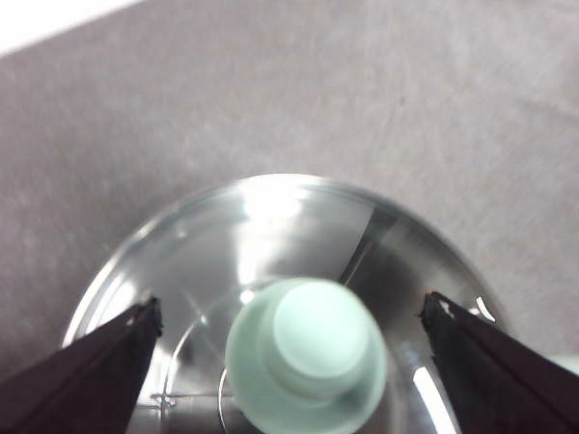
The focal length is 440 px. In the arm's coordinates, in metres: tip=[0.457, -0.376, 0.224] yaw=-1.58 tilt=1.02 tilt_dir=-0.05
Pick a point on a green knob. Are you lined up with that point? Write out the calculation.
Green knob: pixel (307, 352)
Going straight down, the gripper lands at: (296, 308)
Gap right in the picture ≈ 0.003 m
Gap up in the picture ≈ -0.013 m
Picture right, in the arm's axes = (cos(yaw), sin(yaw)) = (cos(-1.58), sin(-1.58)) = (-0.009, -1.000)
Picture up, in the arm's axes = (-sin(yaw), cos(yaw)) = (1.000, -0.009)
Move = gap right × picture right + gap up × picture up = 0.003 × (-0.009, -1.000) + (-0.013) × (1.000, -0.009) = (-0.013, -0.003) m
New position = tip + move = (0.457, -0.376) + (-0.013, -0.003) = (0.444, -0.379) m
Length of the move = √((-0.013)² + (-0.003)²) = 0.013 m
Lined up (within 0.02 m)? 0.013 < 0.02, so yes
